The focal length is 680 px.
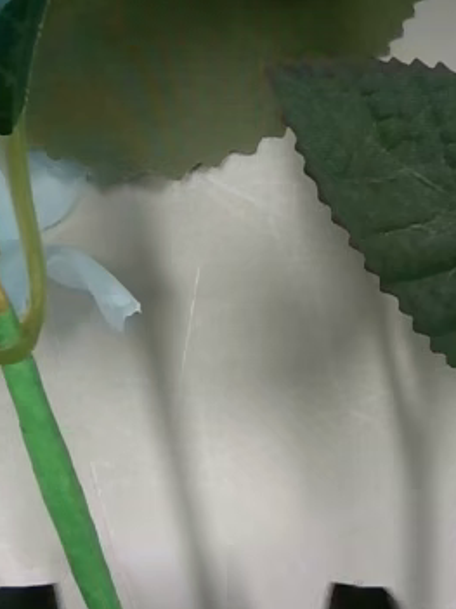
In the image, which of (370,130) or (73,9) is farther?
(73,9)

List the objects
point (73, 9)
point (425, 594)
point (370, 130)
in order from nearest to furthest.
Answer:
1. point (370, 130)
2. point (73, 9)
3. point (425, 594)

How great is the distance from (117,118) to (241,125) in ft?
0.072

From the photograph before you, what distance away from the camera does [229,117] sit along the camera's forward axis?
0.387 ft

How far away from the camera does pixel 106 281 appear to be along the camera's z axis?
0.116 m

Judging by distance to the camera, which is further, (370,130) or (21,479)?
(21,479)

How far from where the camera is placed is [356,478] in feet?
0.421

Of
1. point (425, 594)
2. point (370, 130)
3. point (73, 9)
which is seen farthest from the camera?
point (425, 594)

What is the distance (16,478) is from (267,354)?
0.048 m

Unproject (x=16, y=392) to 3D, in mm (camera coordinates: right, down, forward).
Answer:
(-36, 15, 114)

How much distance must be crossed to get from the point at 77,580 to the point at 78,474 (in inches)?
0.74

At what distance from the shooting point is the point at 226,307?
0.121m

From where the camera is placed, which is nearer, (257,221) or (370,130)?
(370,130)

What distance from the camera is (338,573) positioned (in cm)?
12.9

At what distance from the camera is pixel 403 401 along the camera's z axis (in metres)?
0.129

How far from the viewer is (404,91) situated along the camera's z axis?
0.076 metres

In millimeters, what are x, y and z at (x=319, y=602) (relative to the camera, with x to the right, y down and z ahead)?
(17, 55, 129)

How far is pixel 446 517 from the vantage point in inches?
5.23

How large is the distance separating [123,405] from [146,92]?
0.054 m

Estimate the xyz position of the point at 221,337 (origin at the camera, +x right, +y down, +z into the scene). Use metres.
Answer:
(-0.001, 0.006, 0.121)

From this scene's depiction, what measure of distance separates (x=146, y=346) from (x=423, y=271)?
0.054m

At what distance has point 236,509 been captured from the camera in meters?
0.124
